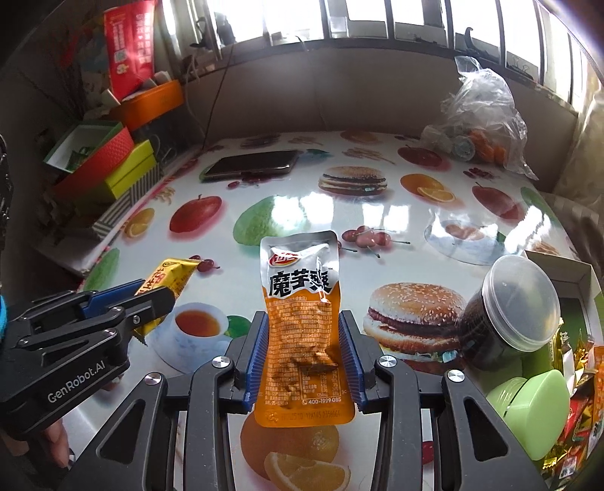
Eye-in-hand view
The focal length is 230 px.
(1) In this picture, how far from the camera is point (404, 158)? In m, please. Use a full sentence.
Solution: Point (404, 158) sits 0.336 m from the camera.
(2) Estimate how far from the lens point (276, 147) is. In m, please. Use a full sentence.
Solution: In this image, the depth of point (276, 147) is roughly 0.419 m.
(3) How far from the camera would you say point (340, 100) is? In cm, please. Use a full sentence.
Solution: The distance between the lens and point (340, 100) is 42.4 cm.
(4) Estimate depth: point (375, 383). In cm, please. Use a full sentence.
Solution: The depth of point (375, 383) is 6.9 cm.
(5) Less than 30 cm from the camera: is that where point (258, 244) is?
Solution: yes
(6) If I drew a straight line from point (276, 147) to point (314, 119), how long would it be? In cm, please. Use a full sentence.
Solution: Measured in 3D, the distance from point (276, 147) to point (314, 119) is 13.9 cm.
